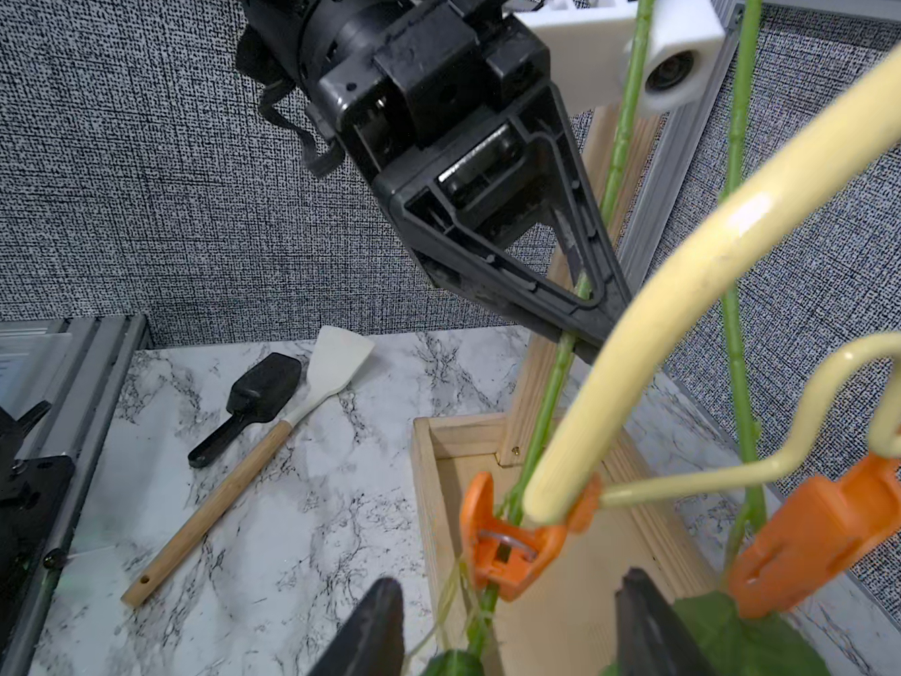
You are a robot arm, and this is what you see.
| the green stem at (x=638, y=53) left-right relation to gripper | right |
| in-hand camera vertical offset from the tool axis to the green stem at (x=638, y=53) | up: 10 cm |
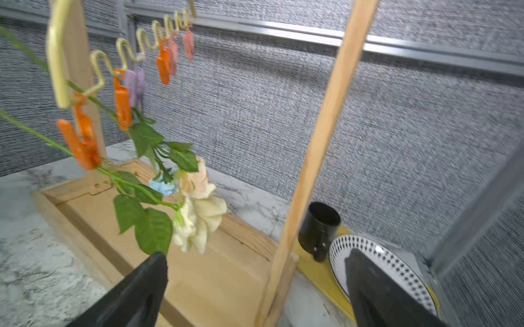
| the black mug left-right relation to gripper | right |
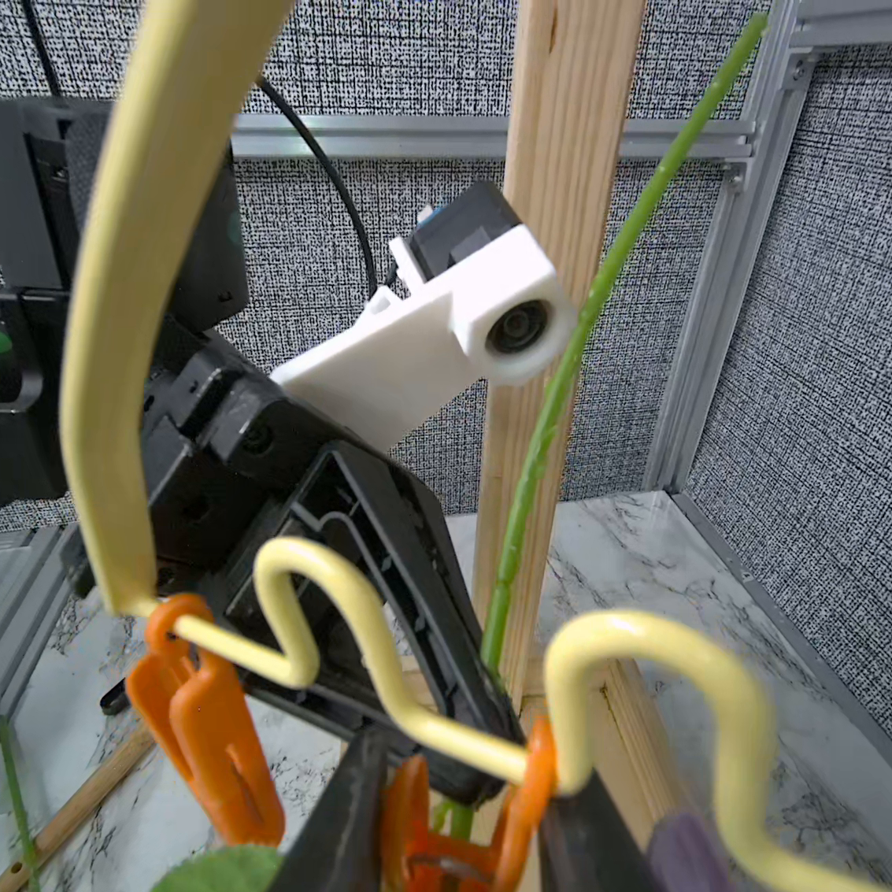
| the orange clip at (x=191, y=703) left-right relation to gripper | left |
